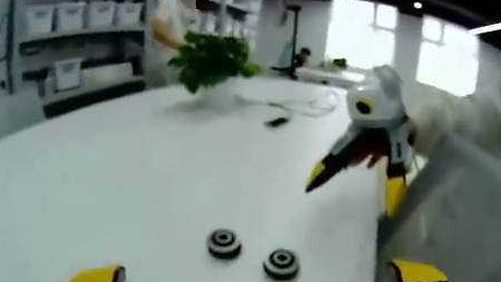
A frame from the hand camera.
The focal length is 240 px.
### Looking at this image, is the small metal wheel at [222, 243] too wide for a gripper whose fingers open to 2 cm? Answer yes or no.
yes

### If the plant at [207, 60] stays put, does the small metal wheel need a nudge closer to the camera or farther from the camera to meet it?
farther

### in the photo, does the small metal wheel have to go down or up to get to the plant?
up

